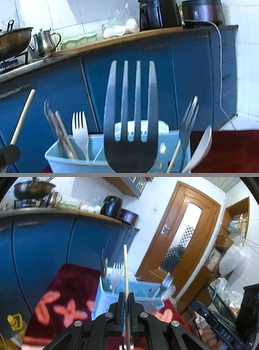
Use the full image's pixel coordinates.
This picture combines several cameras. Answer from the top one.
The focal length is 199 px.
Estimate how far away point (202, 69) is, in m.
1.150
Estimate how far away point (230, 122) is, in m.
1.508
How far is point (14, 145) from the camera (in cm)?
18.4
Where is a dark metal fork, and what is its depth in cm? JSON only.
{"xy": [131, 155], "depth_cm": 9.4}
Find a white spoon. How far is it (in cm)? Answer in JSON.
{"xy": [203, 146], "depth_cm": 22.1}
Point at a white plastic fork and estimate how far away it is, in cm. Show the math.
Location: (80, 129)
Edge pixels: (77, 112), (83, 154)
Apparent size = √((83 − 77)² + (154 − 112)²) = 42 px
Actual size ≈ 6.7 cm
Depth = focal length × actual size / apparent size = 199 × 6.7 / 42 = 31.7 cm
